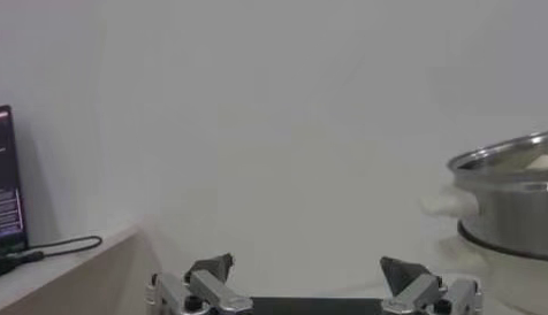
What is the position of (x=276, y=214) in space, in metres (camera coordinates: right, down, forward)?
(0.006, 0.101, 0.668)

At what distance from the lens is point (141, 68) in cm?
69.2

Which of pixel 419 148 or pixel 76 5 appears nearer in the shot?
pixel 419 148

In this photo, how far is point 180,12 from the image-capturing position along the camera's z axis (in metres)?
0.683

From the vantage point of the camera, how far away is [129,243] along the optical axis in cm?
69.4

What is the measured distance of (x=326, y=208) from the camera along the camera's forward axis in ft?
2.161

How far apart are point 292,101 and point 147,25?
0.959 ft

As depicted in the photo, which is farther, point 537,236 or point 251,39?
point 251,39

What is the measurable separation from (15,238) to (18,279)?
0.285 m

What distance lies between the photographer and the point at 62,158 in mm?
709

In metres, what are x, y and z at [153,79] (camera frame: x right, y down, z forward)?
(-0.213, -0.138, 0.689)

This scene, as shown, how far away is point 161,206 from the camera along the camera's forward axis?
2.262ft

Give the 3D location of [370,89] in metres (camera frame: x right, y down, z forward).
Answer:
(0.166, -0.117, 0.649)

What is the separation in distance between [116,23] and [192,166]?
11.39 inches

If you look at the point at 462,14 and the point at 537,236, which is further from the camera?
the point at 462,14

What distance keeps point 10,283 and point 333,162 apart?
1.561 feet

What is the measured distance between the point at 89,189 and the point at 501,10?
78.6 centimetres

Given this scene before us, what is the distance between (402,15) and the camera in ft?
2.103

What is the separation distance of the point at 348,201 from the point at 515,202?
36.9 cm

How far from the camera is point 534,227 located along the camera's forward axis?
28.2cm

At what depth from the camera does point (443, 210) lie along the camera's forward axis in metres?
0.352

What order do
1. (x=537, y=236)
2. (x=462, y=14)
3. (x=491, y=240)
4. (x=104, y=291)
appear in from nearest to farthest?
(x=537, y=236), (x=491, y=240), (x=462, y=14), (x=104, y=291)

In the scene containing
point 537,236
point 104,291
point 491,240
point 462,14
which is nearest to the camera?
point 537,236
